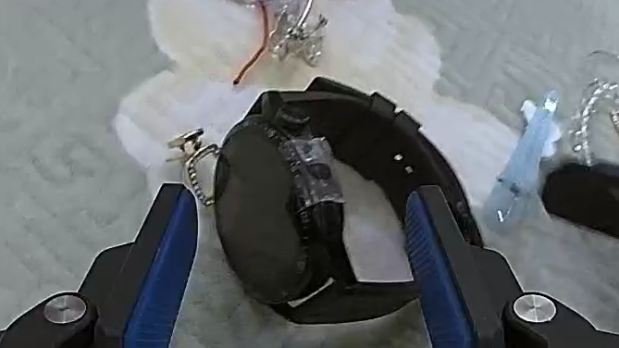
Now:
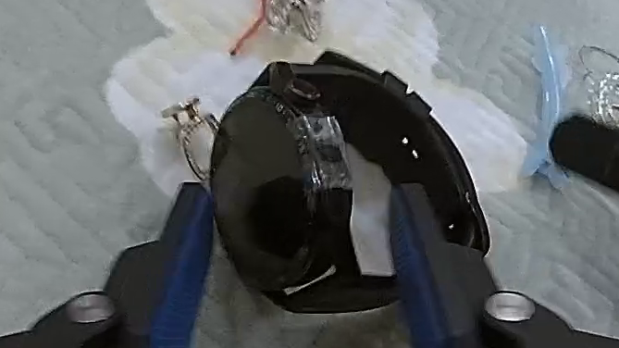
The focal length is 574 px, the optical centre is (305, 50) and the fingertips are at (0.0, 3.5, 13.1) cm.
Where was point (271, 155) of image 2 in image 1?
[267, 178]
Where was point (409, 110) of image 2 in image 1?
[399, 129]
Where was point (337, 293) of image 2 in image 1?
[336, 304]
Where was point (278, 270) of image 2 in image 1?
[280, 284]
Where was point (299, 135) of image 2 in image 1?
[290, 157]
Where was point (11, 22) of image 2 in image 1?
[23, 61]
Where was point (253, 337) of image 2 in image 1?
out of view
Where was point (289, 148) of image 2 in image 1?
[282, 170]
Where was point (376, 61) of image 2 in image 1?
[371, 82]
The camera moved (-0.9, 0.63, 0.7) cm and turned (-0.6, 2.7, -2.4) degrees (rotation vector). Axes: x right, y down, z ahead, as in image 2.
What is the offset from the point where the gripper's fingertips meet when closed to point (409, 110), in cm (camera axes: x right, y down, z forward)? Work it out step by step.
In image 1: (399, 129)
Lens distortion: small
Corrected for the turn = (399, 129) rotated by (0.6, -2.7, 2.4) degrees = (368, 126)
Parallax in x = 368 - 409 = -41 px
Pixels from centre = 368 - 305 = 63 px
Depth = (focal length × move right - pixels from centre × move ahead) / parallax = (574 × (-0.9) - 63 × 0.7) / (-41) = (-516.6 - 44.1) / (-41) = -560.7 / (-41) = 13.7 cm
Right of the camera = (x - centre x) × depth / focal length = (409 - 305) × 13.7 / 574 = 2.5 cm
Down from the camera = (y - centre y) × depth / focal length = (110 - 50) × 13.7 / 574 = 1.4 cm
From the fingertips = (right, down, depth) - fingertips = (2.5, 1.4, 13.7) - (0.0, 3.5, 13.1) = (2.5, -2.1, 0.6) cm
Is that point where the fingertips would close? no
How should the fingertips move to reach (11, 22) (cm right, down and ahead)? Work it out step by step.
In image 1: (23, 61)
Lens distortion: too large to triangulate
Depth by eye ≈ 14.9 cm
Right of the camera ≈ -8.4 cm
Down from the camera ≈ -0.8 cm
From the fingertips = (right, down, depth) - fingertips = (-8.4, -0.8, 14.9) - (0.0, 3.5, 13.1) = (-8.4, -4.3, 1.8) cm
Is that point where the fingertips would close? no
